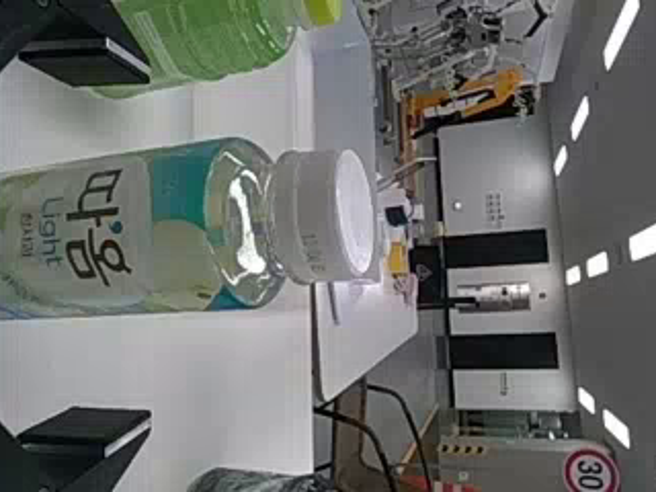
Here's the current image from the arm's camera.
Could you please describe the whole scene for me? The view is turned on its side, with two drink bottles close to the camera on a white surface and dark gripper fingers at the left edge. Behind them are a white table, a yellow-orange robotic arm and other equipment. The room has pale walls, dark panels and bright ceiling lights.
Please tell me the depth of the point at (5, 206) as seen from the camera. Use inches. around 5.7 in
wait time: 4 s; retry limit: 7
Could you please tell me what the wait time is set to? The wait time is set to 4 s.
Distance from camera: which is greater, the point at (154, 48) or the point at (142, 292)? the point at (154, 48)
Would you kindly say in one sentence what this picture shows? It shows a sideways view of drink bottles on a white surface between dark gripper fingers, in a large indoor space that looks like a lab or workshop.
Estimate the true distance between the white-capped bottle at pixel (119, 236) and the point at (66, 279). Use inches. around 1.0 in
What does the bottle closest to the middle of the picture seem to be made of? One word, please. Plastic
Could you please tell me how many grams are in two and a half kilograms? There are 2,500 grams in two and a half kilograms.
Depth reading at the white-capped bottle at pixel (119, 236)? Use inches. around 5.2 in
